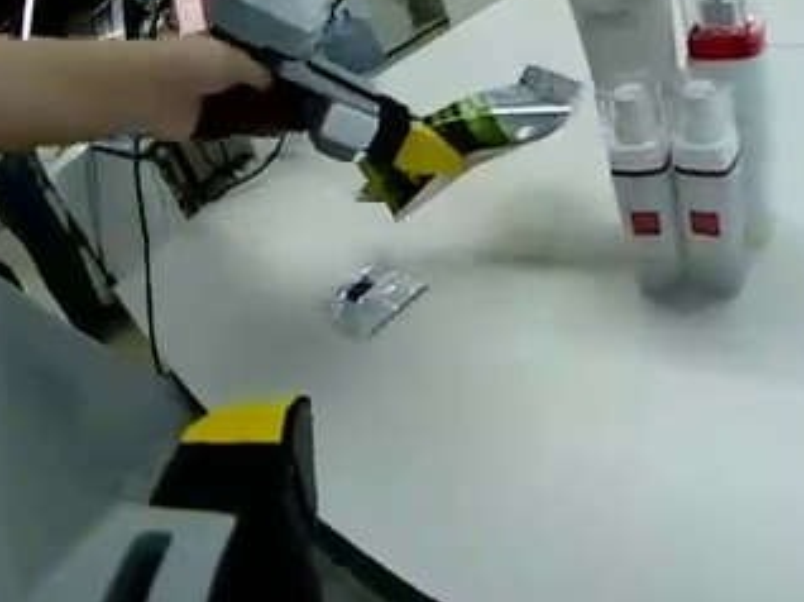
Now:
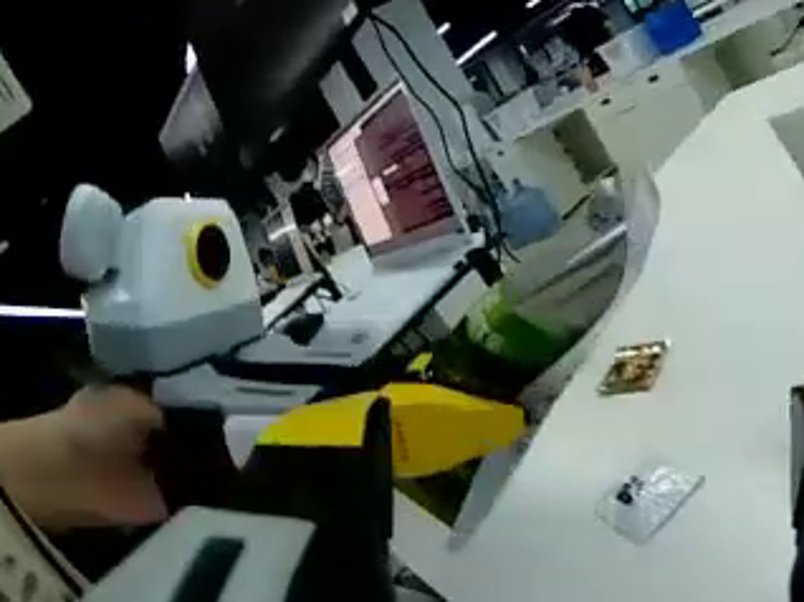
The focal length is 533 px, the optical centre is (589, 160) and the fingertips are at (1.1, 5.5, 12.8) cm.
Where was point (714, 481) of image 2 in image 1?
[436, 292]
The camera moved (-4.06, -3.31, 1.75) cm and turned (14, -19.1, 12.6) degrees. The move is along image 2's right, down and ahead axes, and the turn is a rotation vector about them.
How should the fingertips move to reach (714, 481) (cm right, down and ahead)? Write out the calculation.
In image 1: (436, 292)
Lens distortion: too large to triangulate
Estimated depth ≈ 29.0 cm
Right of the camera ≈ 8.0 cm
Down from the camera ≈ 20.7 cm
Offset = (right, down, depth) - fingertips = (8.0, 20.7, 29.0) - (1.1, 5.5, 12.8) = (6.9, 15.2, 16.2) cm
Between the fingers? no
